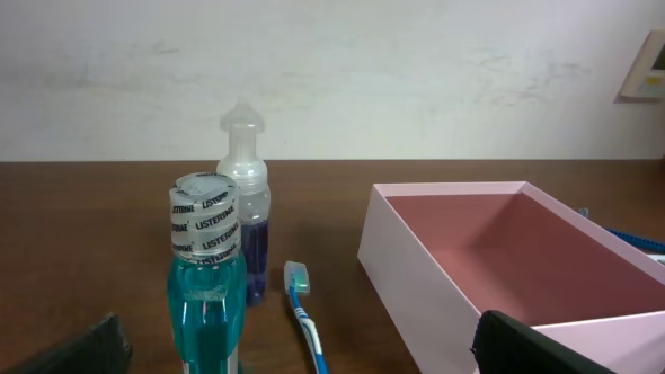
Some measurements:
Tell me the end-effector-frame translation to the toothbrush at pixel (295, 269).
The fingertips will meet the toothbrush at pixel (295, 269) after a gripper-frame move of 0.010 m to the left, 0.149 m down and 0.229 m forward.
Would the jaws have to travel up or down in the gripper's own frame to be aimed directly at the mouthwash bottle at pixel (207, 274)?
In gripper coordinates, pointing straight at the mouthwash bottle at pixel (207, 274) requires the gripper to move down.
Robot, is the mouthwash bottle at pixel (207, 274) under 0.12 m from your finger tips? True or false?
true
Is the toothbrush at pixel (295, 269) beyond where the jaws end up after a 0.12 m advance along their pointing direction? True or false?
true
